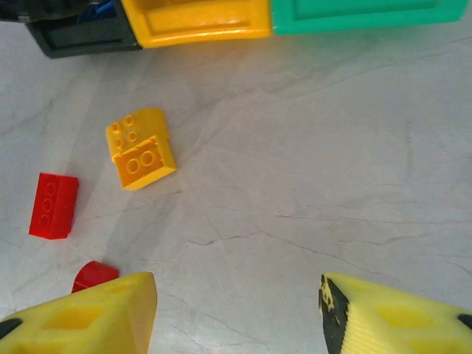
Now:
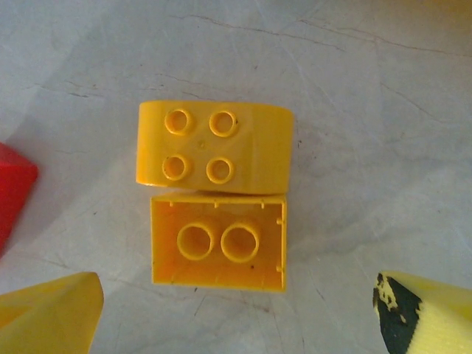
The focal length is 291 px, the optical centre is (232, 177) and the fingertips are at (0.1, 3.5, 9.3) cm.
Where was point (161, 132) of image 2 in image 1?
[111, 134]
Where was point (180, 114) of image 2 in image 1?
[115, 125]
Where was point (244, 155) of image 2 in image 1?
[138, 127]
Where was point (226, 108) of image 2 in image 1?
[128, 115]
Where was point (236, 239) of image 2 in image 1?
[145, 157]
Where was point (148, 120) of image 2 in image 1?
[107, 133]
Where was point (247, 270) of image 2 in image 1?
[152, 166]
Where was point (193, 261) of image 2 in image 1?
[134, 173]
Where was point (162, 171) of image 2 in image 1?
[115, 146]
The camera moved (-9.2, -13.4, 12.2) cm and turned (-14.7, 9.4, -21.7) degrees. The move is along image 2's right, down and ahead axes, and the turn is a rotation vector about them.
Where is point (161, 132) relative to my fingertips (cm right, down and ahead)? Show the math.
Same point in image 1: (111, 134)
Lens distortion: small
With the camera's turn undone = (111, 134) rotated by (14.7, -9.4, 21.7) degrees = (81, -15)
Parallax in y = -15 − 132 = -147 px
Pixels from centre = -15 − 177 = -192 px
Depth = (focal length × move down − pixels from centre × move ahead) ÷ parallax = (291 × (-13.4) − (-192) × 12.2) ÷ (-147) = (-3899.4 − (-2342.4)) ÷ (-147) = -1557 ÷ (-147) = 10.6 cm
Right of the camera = (x − centre x) × depth ÷ focal length = (161 − 232) × 10.6 ÷ 291 = -2.6 cm
Down from the camera = (y − centre y) × depth ÷ focal length = (132 − 177) × 10.6 ÷ 291 = -1.6 cm
From the fingertips = (right, down, depth) − fingertips = (-2.6, -1.6, 10.6) − (0.1, 3.5, 9.3) = (-2.7, -5.1, 1.3) cm
Between the fingers? no
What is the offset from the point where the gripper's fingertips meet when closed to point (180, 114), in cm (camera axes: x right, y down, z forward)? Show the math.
Same point in image 1: (115, 125)
Lens distortion: small
With the camera's turn undone = (115, 125) rotated by (14.7, -9.4, 21.7) degrees = (89, -24)
Parallax in y = -24 − 114 = -138 px
Pixels from centre = -24 − 177 = -201 px
Depth = (focal length × move down − pixels from centre × move ahead) ÷ parallax = (291 × (-13.4) − (-201) × 12.2) ÷ (-138) = (-3899.4 − (-2452.2)) ÷ (-138) = -1447.2 ÷ (-138) = 10.5 cm
Right of the camera = (x − centre x) × depth ÷ focal length = (180 − 232) × 10.5 ÷ 291 = -1.9 cm
Down from the camera = (y − centre y) × depth ÷ focal length = (114 − 177) × 10.5 ÷ 291 = -2.3 cm
From the fingertips = (right, down, depth) − fingertips = (-1.9, -2.3, 10.5) − (0.1, 3.5, 9.3) = (-2.0, -5.8, 1.2) cm
Between the fingers? no
